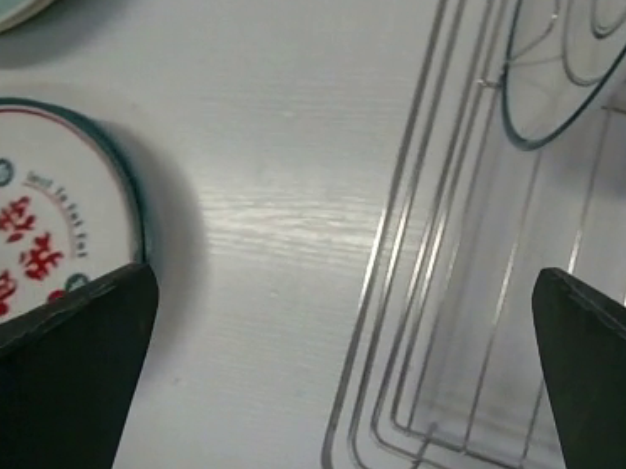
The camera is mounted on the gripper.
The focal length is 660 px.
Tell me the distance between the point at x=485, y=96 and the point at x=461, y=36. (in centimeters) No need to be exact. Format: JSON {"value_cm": 4}
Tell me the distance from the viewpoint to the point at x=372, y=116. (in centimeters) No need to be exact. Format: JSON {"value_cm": 39}
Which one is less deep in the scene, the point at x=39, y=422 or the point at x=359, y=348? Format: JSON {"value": "point at x=39, y=422"}
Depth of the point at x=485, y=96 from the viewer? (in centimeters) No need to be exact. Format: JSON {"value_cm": 37}
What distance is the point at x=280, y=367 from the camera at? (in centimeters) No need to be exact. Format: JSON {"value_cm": 39}
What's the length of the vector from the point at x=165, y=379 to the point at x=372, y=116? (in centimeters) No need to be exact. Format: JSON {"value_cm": 20}
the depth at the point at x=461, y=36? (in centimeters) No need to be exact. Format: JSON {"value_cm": 38}
